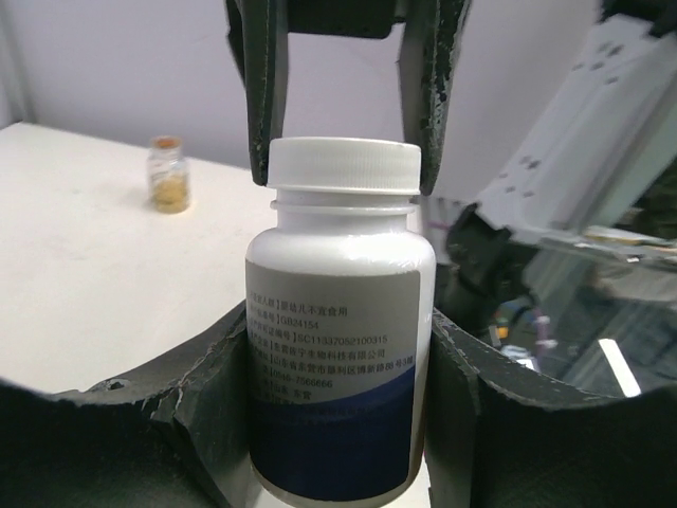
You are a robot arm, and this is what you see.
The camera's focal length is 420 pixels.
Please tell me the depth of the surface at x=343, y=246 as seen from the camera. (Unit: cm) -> 9.6
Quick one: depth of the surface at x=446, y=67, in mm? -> 103
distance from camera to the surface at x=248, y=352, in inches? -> 4.5
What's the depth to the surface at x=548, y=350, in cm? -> 50.2
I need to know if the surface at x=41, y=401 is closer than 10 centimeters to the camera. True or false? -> true
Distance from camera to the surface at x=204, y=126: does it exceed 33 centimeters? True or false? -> true
